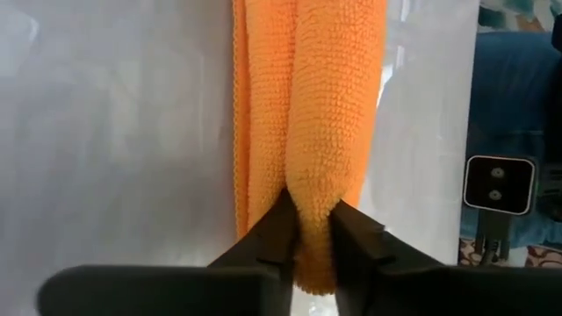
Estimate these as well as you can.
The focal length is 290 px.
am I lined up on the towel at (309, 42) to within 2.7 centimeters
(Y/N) N
